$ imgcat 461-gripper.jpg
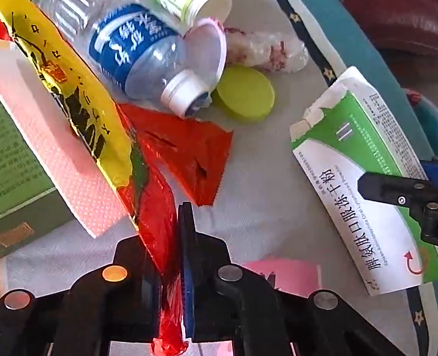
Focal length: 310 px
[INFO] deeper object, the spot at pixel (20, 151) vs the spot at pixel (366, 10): spot at pixel (366, 10)
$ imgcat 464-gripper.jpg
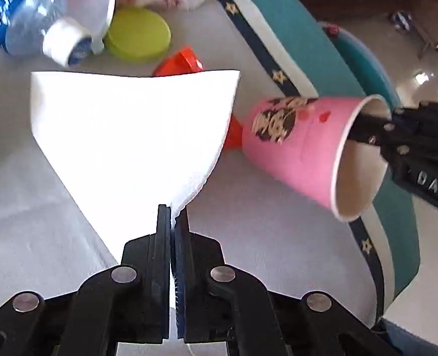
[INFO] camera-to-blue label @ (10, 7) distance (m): 0.136
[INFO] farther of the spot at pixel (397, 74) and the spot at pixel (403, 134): spot at pixel (397, 74)
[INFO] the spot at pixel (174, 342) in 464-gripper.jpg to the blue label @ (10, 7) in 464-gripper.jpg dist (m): 0.231
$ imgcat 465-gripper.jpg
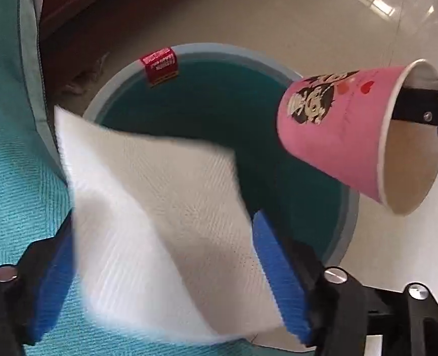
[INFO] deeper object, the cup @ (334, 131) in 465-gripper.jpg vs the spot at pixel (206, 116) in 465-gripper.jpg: spot at pixel (206, 116) in 465-gripper.jpg
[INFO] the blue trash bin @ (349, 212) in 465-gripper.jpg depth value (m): 0.238
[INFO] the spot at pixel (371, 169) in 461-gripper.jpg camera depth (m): 0.195
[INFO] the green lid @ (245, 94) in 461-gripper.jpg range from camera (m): 0.257
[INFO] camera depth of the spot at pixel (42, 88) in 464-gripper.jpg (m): 0.161
